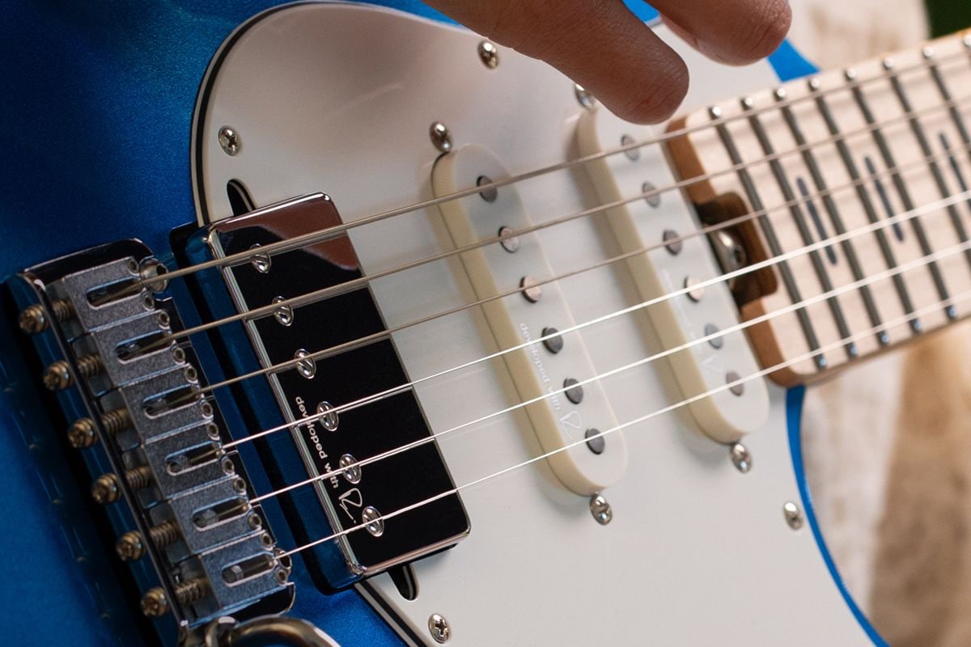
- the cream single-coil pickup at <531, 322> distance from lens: 28.2cm
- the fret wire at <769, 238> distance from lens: 31.5cm
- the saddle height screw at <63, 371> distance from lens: 23.6cm
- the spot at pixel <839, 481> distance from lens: 38.0cm
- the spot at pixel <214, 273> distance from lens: 25.3cm
